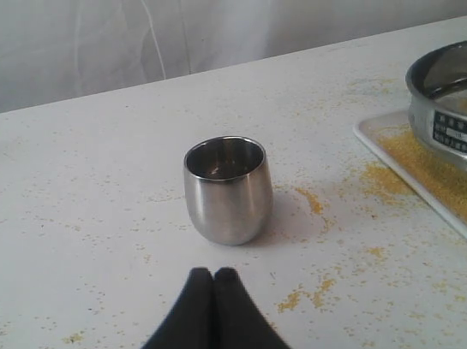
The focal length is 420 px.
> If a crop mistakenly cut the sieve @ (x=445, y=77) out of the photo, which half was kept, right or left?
Left
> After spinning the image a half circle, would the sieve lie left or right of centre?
Left
